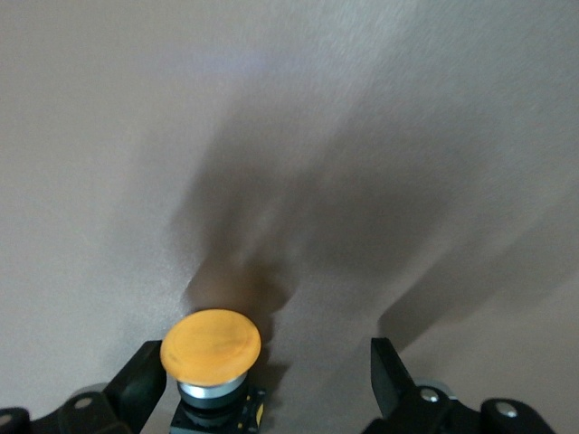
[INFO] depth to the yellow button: 13 cm
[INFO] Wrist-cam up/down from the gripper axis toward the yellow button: up
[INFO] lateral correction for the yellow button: left
